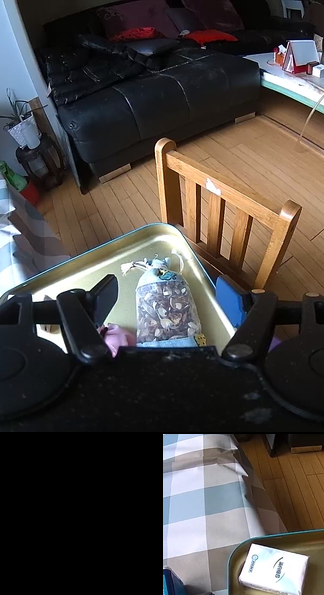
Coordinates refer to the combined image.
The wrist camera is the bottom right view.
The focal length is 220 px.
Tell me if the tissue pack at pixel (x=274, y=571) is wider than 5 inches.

No.

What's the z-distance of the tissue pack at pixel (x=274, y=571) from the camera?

~9.8 inches.

